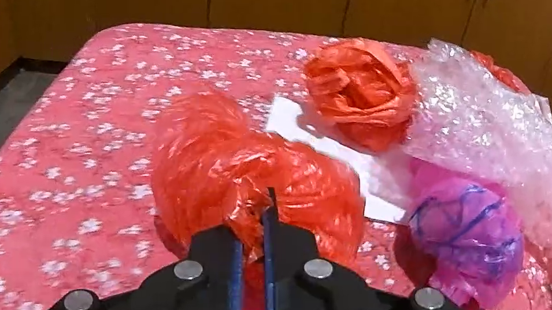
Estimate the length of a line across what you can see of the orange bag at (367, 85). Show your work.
Real span ≈ 5.7 cm
Edge pixels: (333, 123), (392, 59)
Span in the image = √((392 - 333)² + (123 - 59)²) = 87 px
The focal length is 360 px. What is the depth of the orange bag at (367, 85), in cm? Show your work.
Distance from the camera = focal length · real span / span in the image = 360 · 5.7 / 87 = 23.6 cm
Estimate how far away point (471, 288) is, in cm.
13.3
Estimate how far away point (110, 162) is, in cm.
22.2
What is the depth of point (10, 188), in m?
0.190
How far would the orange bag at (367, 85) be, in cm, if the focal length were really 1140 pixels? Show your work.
Distance from the camera = focal length · real span / span in the image = 1140 · 5.7 / 87 = 74.7 cm
